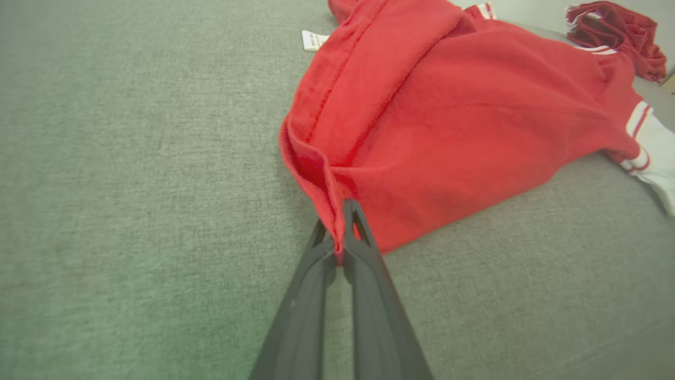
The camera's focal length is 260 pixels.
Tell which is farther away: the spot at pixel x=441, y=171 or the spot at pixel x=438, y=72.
spot at pixel x=438, y=72
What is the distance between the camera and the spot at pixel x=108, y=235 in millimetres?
95
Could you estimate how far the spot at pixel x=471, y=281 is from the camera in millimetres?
113
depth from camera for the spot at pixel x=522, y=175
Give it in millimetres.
144
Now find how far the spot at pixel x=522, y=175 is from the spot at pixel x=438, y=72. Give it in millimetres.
76
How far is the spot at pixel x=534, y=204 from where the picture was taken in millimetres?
143
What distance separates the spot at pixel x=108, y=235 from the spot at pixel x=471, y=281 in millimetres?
151
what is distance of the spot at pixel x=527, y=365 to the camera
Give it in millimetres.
104
